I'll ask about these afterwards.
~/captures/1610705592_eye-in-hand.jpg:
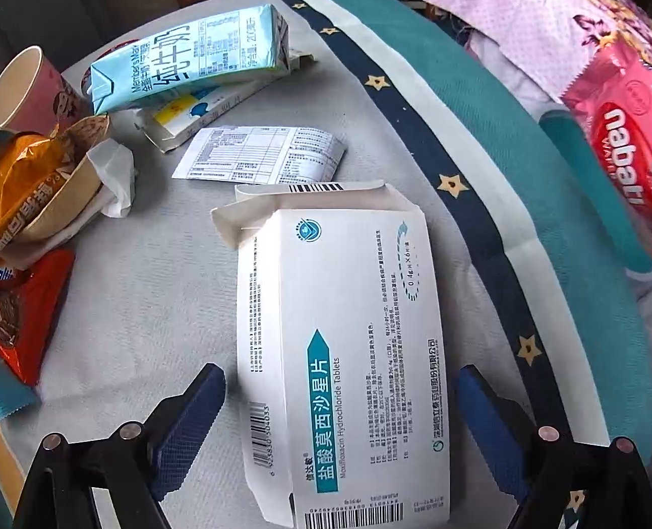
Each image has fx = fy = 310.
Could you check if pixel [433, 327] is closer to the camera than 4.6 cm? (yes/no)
no
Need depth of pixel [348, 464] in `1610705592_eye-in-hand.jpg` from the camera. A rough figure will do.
9 cm
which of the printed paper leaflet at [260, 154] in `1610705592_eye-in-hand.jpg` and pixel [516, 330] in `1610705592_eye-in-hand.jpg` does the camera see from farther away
the printed paper leaflet at [260, 154] in `1610705592_eye-in-hand.jpg`
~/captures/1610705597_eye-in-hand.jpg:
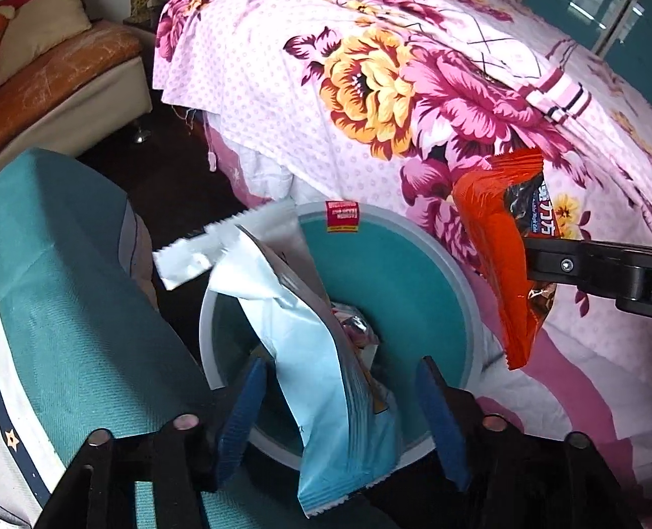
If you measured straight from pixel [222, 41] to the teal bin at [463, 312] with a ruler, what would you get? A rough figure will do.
41 cm
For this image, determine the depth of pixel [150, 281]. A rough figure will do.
45 cm
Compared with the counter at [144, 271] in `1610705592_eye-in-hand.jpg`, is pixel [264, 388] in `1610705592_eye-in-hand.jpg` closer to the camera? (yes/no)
yes
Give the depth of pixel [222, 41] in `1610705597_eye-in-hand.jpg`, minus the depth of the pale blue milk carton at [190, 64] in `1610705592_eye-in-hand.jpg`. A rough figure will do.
17 cm
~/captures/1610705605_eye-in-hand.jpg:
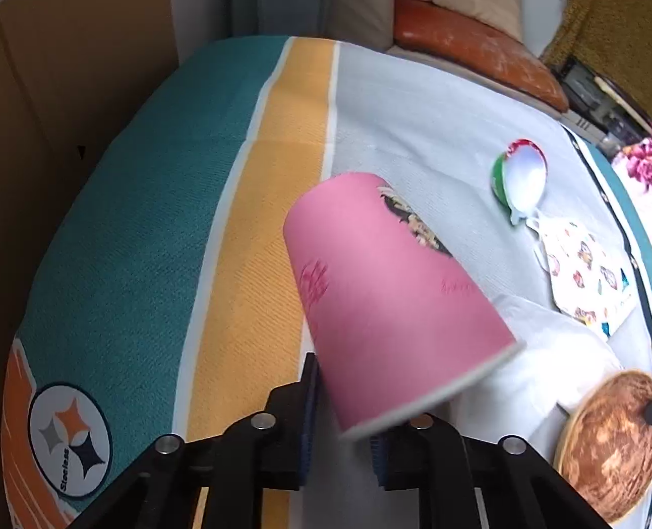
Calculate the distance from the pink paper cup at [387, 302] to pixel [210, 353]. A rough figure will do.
8 cm
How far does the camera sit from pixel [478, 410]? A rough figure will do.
12 cm
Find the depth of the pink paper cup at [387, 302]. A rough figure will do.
8 cm
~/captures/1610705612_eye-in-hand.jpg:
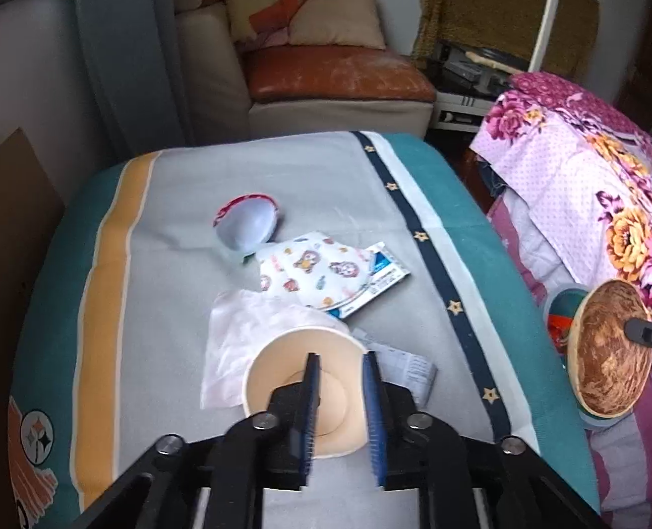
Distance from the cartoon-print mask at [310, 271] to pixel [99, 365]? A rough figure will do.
22 cm
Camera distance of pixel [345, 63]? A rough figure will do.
93 cm
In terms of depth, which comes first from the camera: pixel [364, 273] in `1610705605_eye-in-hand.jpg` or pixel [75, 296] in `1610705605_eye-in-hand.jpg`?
pixel [364, 273] in `1610705605_eye-in-hand.jpg`
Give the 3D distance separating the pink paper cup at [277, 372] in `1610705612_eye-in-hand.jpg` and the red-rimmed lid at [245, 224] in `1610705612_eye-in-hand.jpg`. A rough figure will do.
19 cm
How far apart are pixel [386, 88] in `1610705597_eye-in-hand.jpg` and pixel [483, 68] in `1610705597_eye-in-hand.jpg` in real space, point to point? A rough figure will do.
10 cm
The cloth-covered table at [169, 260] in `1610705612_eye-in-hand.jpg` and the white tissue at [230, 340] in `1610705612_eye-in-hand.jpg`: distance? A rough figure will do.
13 cm
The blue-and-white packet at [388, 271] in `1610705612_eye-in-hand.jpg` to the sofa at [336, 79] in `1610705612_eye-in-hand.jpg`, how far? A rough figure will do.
83 cm
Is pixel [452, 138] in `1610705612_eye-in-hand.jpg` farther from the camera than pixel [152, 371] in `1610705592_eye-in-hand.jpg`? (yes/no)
yes
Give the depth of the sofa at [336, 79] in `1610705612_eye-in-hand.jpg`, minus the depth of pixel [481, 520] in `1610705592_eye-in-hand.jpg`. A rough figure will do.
77 cm
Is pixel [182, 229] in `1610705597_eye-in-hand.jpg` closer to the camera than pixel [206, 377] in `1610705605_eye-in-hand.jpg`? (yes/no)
no
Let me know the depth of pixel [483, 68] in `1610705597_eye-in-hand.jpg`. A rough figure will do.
22 cm
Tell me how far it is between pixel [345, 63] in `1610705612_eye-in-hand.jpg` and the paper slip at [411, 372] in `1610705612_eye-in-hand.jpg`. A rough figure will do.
106 cm
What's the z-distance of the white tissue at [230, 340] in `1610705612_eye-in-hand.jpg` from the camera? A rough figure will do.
22 cm
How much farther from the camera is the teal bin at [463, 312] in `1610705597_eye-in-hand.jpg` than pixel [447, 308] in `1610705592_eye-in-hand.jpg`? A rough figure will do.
13 cm
